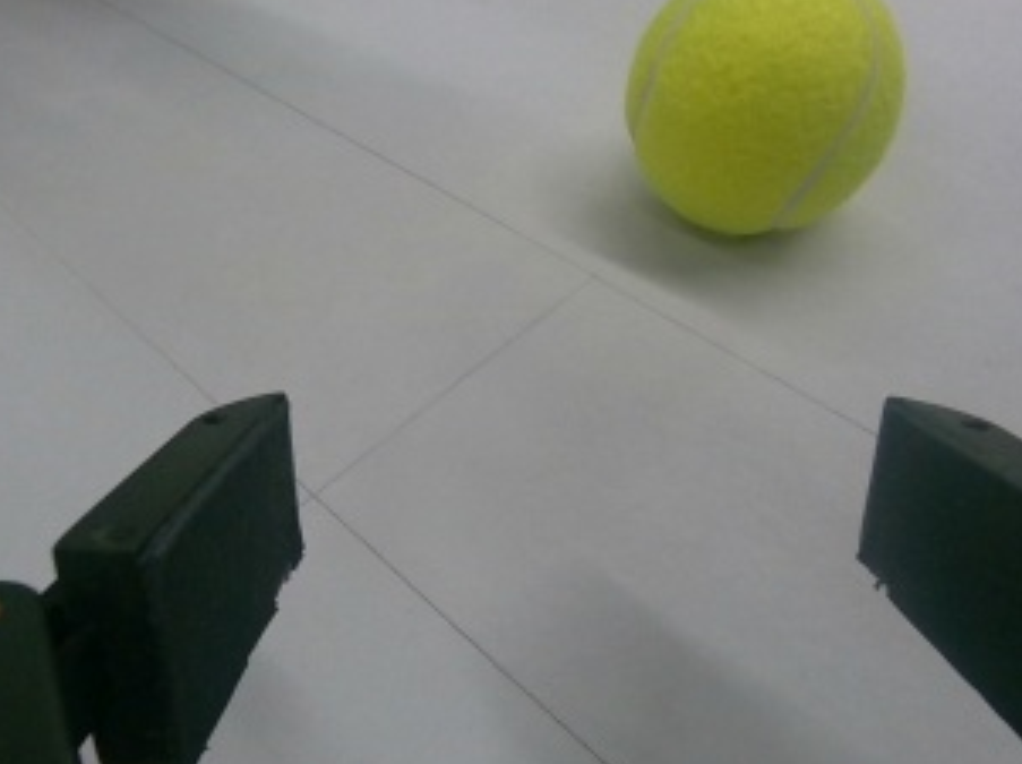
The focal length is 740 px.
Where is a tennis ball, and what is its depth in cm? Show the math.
Location: (765, 83)
Edge pixels: (626, 113), (898, 113)
Size in pixels = 898 - 626 = 272 px
Actual size: about 6.2 cm
Depth = focal length * actual size / size in pixels = 740 * 6.2 / 272 = 16.9 cm
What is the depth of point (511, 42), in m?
0.282
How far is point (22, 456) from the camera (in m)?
0.158
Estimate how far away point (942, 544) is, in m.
0.083
